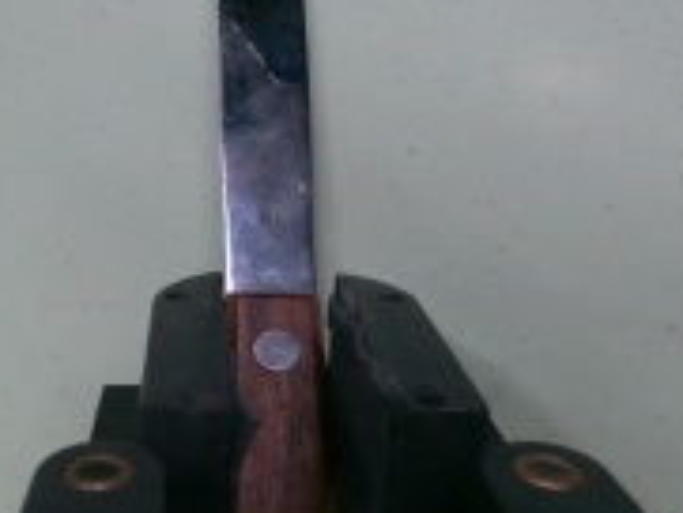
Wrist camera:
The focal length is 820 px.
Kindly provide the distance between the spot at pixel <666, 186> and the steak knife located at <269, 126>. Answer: Just about 5.7 cm.
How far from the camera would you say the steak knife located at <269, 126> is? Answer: That's 12.4 cm.
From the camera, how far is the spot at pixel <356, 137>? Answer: I'd estimate 13.4 cm.
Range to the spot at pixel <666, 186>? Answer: It's 12.5 cm away.
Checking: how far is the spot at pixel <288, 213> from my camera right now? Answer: It's about 10.4 cm away.
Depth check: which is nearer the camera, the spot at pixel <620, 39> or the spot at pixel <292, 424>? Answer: The spot at pixel <292, 424>, I think.
